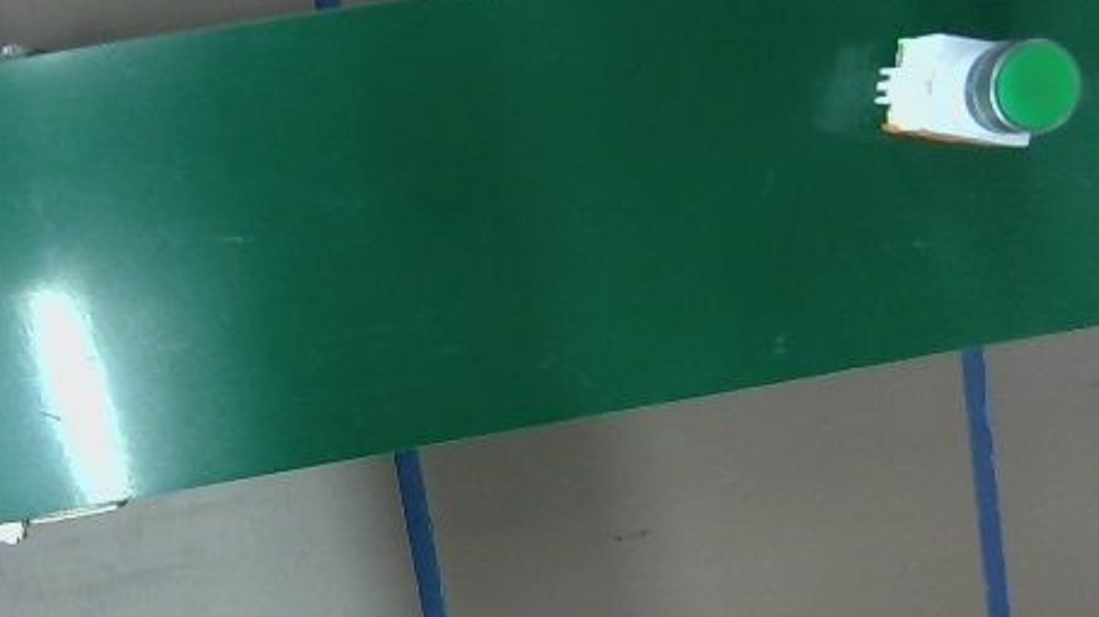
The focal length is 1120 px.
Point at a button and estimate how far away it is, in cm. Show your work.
Position in the image: (969, 90)
Opposite edges: (878, 86), (1081, 96)
Size in pixels = √((1081 − 878)² + (96 − 86)²) = 203 px
Physical size ≈ 6.2 cm
Distance from the camera = focal length × physical size / size in pixels = 1120 × 6.2 / 203 = 34.2 cm
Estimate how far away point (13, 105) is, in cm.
36.2
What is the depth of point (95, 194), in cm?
36.8
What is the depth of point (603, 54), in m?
0.374
